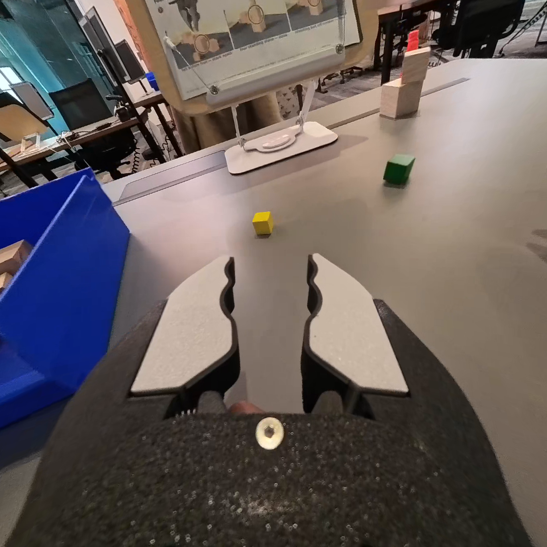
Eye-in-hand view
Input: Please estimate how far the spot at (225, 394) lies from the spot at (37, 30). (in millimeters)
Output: 6960 millimeters
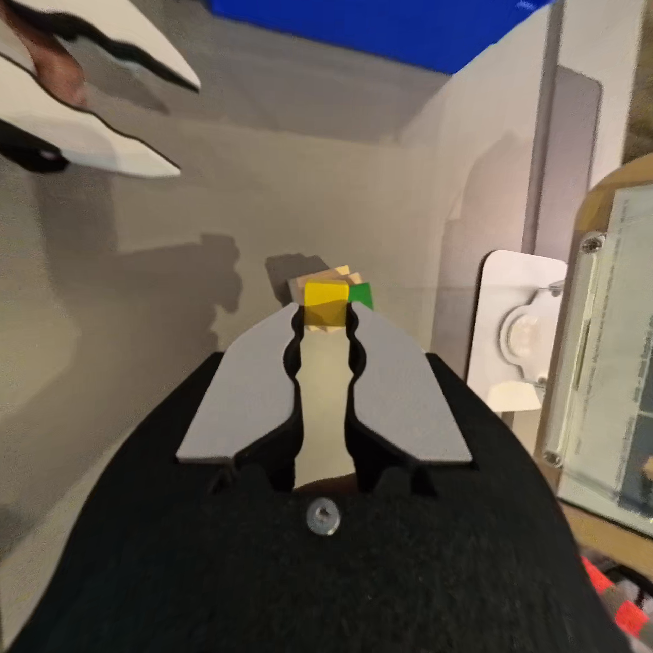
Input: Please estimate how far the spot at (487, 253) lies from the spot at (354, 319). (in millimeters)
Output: 339 millimeters
